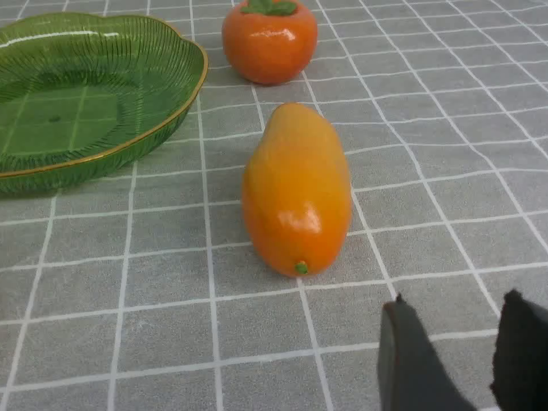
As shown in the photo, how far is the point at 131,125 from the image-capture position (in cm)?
40.8

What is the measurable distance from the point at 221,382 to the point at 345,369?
0.191 ft

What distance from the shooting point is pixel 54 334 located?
10.21 inches

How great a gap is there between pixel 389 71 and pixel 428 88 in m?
0.043

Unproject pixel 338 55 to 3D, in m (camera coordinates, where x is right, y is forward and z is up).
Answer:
(0.062, 0.508, 0.145)

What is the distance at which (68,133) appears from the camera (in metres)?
0.401

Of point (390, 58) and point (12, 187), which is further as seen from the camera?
point (390, 58)

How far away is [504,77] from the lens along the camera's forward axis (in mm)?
469

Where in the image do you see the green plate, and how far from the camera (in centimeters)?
(39, 103), 43.5 centimeters

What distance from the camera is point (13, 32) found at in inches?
18.26

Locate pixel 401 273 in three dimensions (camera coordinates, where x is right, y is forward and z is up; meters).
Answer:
(0.071, 0.292, -0.038)

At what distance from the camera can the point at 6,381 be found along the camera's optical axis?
0.239 meters

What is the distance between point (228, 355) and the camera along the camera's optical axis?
0.821 feet

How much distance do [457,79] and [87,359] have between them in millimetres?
383

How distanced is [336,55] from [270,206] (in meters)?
0.296

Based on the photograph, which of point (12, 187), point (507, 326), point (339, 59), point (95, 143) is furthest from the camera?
point (339, 59)

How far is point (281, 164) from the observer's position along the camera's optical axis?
0.271 m

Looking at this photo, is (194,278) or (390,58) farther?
(390,58)
